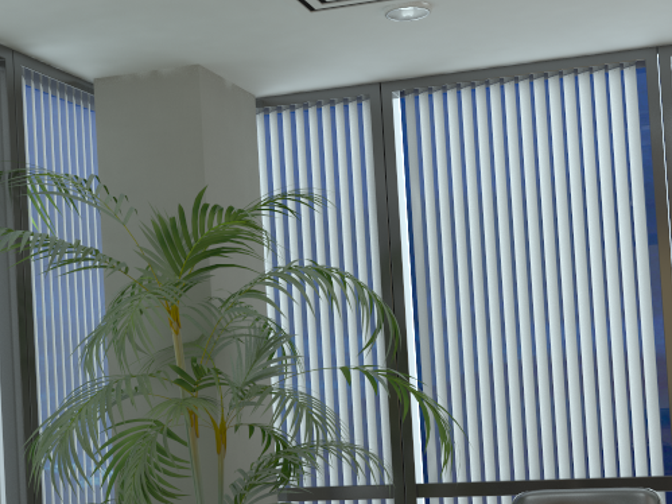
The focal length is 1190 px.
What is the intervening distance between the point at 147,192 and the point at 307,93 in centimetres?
122

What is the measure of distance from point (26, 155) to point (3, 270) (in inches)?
25.9

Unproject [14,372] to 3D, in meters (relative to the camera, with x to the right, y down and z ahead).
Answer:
(-1.49, 0.56, 5.51)

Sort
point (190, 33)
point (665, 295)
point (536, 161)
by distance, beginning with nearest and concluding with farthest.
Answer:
point (190, 33), point (665, 295), point (536, 161)

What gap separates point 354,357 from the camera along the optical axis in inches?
267

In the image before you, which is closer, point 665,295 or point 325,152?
point 665,295

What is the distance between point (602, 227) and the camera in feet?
21.2

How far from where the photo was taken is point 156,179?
618cm

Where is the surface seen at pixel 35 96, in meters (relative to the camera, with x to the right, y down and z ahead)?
(-1.53, -0.79, 6.16)

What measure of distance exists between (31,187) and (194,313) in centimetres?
103

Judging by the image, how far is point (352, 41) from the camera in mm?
5898

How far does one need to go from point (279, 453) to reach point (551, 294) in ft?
6.81

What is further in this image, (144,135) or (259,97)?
(259,97)

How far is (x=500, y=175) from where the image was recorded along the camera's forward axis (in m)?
6.62

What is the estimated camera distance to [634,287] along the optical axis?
6.32 m

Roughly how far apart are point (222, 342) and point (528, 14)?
223 cm

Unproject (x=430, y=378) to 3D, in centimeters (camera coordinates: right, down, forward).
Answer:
(53, 71, 662)

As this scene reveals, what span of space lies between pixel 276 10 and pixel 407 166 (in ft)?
5.69

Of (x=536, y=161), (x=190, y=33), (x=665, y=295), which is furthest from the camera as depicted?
(x=536, y=161)

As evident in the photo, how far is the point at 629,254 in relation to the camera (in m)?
6.36

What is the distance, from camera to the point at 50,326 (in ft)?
19.9

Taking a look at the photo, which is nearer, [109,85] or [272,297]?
[109,85]

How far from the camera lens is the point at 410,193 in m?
6.81
